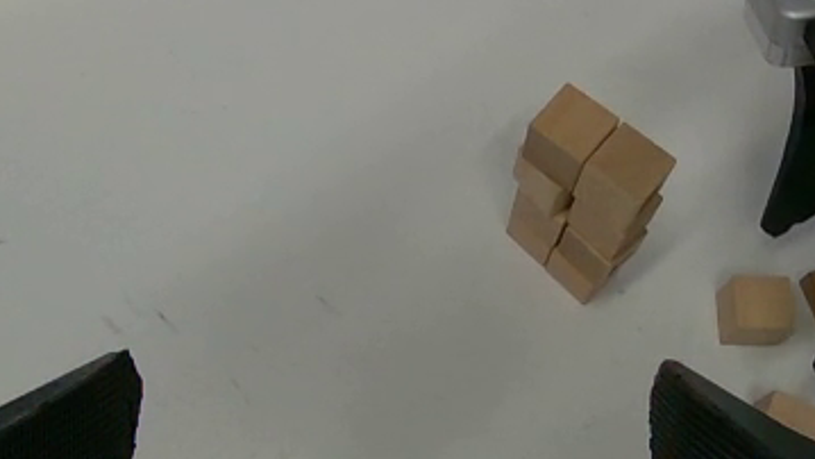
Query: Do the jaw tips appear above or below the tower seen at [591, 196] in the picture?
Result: below
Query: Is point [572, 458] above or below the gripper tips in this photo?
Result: below
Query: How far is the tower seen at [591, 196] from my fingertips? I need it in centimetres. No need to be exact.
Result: approximately 27cm
